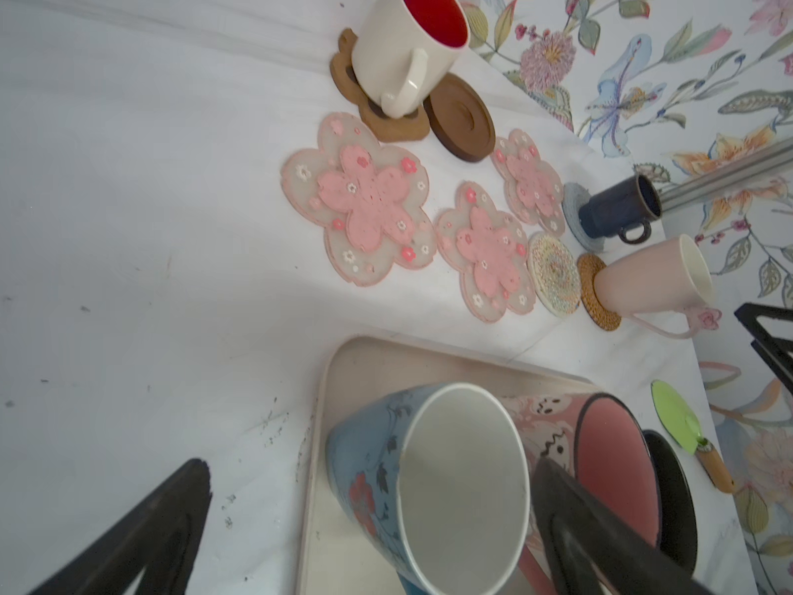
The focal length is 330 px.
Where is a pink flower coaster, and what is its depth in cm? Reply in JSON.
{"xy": [357, 182], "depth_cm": 30.2}
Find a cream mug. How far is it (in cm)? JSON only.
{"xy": [661, 279], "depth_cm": 39.3}
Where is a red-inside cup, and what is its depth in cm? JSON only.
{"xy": [440, 21], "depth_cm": 30.9}
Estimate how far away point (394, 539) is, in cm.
13.1
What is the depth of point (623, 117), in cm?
62.1
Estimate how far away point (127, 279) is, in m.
0.194
